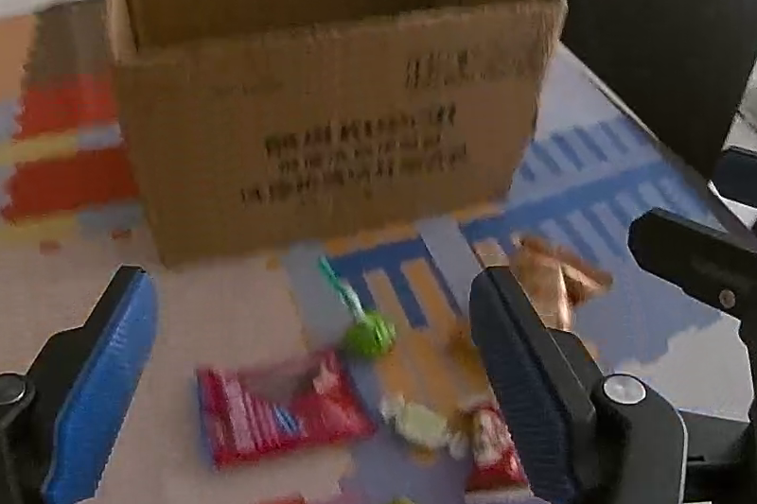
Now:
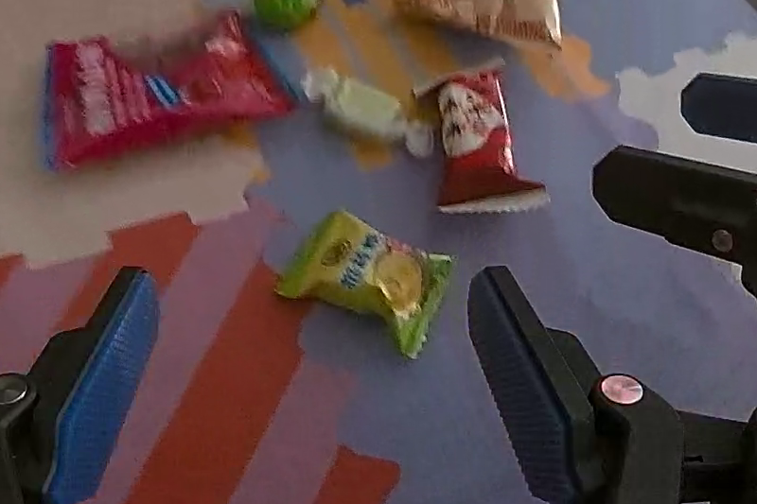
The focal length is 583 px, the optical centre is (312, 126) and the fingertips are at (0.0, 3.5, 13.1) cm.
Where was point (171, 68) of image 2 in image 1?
[290, 400]
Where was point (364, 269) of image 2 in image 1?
out of view
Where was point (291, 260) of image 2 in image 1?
out of view
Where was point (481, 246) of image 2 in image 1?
out of view
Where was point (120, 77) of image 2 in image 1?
[255, 406]
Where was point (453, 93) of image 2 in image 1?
[483, 419]
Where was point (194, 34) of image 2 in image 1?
[304, 369]
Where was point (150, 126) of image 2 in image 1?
[278, 446]
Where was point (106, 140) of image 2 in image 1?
[249, 455]
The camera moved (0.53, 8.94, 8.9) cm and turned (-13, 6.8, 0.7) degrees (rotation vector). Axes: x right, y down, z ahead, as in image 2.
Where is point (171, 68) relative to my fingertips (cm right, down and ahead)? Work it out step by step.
Match in image 1: (290, 400)
Lens distortion: too large to triangulate
Estimated depth ≈ 18.8 cm
Right of the camera = (x - centre x) × depth / focal length = (171 - 312) × 18.8 / 583 = -4.5 cm
Down from the camera = (y - centre y) × depth / focal length = (68 - 126) × 18.8 / 583 = -1.9 cm
From the fingertips = (right, down, depth) - fingertips = (-4.5, -1.9, 18.8) - (0.0, 3.5, 13.1) = (-4.5, -5.4, 5.7) cm
Between the fingers? no
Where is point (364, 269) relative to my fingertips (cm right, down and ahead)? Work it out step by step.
Match in image 1: out of view, so can't triangulate
Estimated depth ≈ 15.0 cm
Right of the camera = (x - centre x) × depth / focal length = (364 - 312) × 15.0 / 583 = 1.3 cm
Down from the camera = (y - centre y) × depth / focal length = (269 - 126) × 15.0 / 583 = 3.7 cm
From the fingertips = (right, down, depth) - fingertips = (1.3, 3.7, 15.0) - (0.0, 3.5, 13.1) = (1.3, 0.2, 1.9) cm
Between the fingers? no
